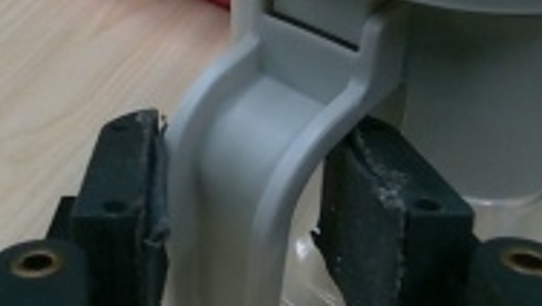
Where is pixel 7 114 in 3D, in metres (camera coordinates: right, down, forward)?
(-0.098, -0.014, 0.223)

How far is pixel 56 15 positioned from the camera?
0.271 meters

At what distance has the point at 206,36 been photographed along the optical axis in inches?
10.32

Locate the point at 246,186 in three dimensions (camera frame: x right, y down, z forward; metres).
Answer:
(-0.004, 0.005, 0.089)

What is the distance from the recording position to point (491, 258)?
0.072 meters

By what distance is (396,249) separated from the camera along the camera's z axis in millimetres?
76

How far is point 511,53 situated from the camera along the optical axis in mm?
104

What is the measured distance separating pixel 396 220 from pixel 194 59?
0.609ft

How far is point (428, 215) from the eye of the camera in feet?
0.243

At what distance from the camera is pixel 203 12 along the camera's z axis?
274 millimetres

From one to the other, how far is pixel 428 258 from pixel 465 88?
33mm

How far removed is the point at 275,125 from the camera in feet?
0.295

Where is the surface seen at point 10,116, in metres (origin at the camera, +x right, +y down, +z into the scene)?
(-0.097, -0.013, 0.222)

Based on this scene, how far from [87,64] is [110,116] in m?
0.036

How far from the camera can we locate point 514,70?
0.108 meters
